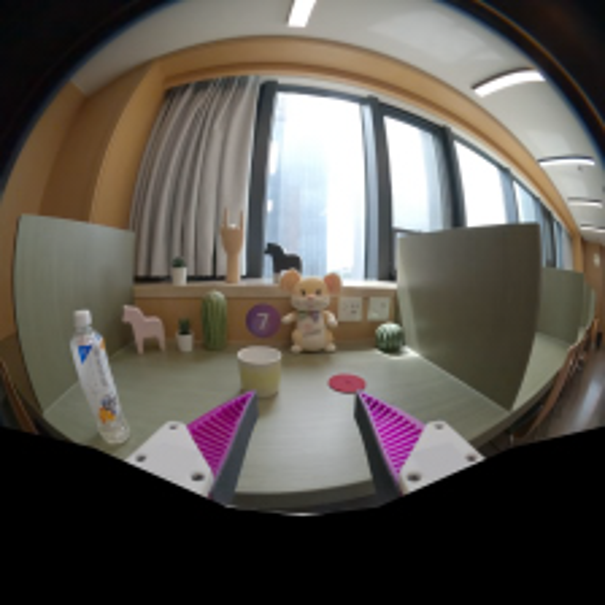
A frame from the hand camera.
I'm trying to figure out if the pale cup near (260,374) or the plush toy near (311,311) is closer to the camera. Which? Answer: The pale cup is in front.
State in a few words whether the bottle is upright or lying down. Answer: Standing upright
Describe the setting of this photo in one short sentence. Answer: It is an indoor study area with partitioned desks beside large windows.
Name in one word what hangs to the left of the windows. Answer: Curtain
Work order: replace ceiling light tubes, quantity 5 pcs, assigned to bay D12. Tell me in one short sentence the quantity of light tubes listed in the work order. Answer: The work order lists 5 pcs of light tubes.
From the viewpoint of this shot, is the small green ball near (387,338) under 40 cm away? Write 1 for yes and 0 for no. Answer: 0
